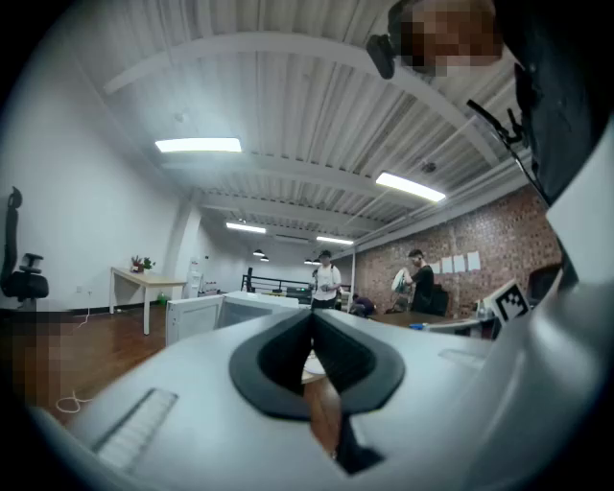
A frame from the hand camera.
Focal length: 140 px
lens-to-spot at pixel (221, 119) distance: 1.43 meters
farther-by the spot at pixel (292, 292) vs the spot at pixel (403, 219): 3.68 meters
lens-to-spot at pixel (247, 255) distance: 5.54 meters
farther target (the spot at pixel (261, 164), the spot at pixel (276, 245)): the spot at pixel (276, 245)
